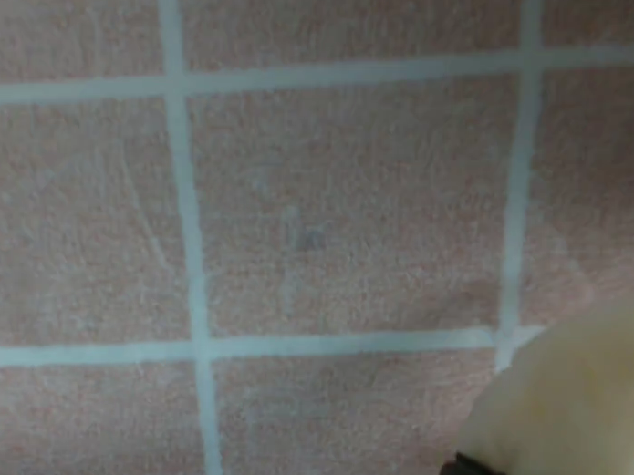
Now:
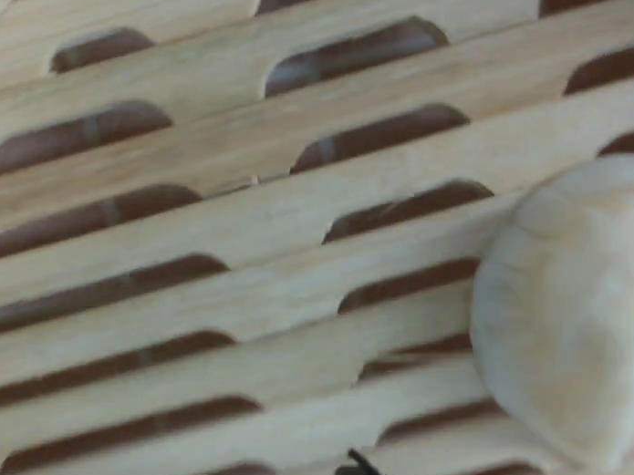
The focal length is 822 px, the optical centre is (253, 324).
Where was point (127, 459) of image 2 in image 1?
out of view
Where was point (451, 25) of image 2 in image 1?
out of view
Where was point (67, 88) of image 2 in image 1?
out of view
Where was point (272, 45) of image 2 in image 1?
out of view
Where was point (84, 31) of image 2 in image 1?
out of view
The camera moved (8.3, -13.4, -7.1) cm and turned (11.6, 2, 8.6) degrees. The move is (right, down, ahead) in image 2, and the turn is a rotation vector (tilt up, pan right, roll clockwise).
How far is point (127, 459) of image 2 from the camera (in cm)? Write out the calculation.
Match in image 1: out of view, so can't triangulate
Estimated depth ≈ 17.4 cm
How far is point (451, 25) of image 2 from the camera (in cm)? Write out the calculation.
Match in image 1: out of view, so can't triangulate
Estimated depth ≈ 16.0 cm
